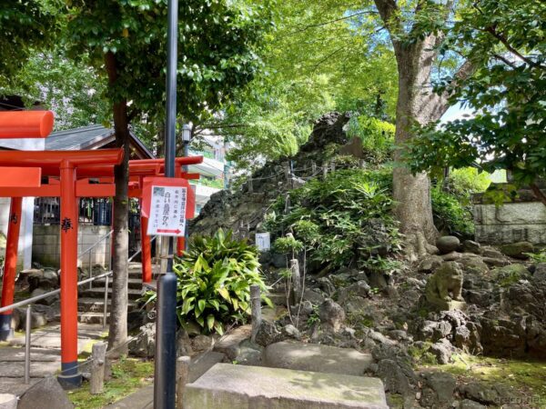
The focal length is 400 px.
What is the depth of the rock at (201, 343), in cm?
664.8
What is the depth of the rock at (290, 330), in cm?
622.7
